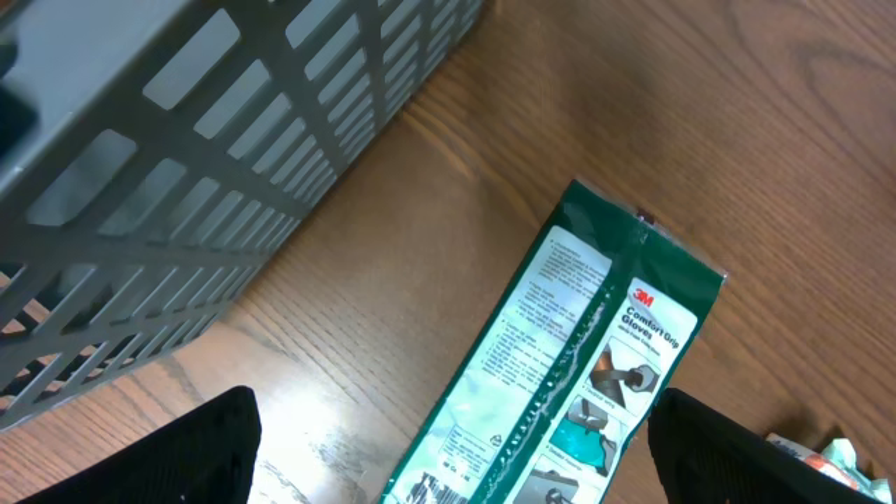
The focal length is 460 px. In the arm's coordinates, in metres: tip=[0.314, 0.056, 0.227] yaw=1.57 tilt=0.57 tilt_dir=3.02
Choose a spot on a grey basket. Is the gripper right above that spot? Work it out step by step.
Grey basket: at (200, 133)
Going straight down, the gripper lands at: (423, 335)
Offset right in the image ≈ -0.066 m
Offset up in the image ≈ 0.069 m
Image right, in the arm's axes = (cos(yaw), sin(yaw)) = (cos(1.57), sin(1.57)) = (0.001, 1.000)
Image up, in the arm's axes = (-sin(yaw), cos(yaw)) = (-1.000, 0.001)
Move = offset right · image right + offset up · image up = -0.066 · (0.001, 1.000) + 0.069 · (-1.000, 0.001) = (-0.069, -0.066) m
Goal = tip + move = (0.314, 0.056) + (-0.069, -0.066) = (0.245, -0.010) m
Distance to move = √((-0.069)² + (-0.066)²) = 0.095 m
Lined up (within 0.02 m)? 0.095 ≥ 0.02, so no
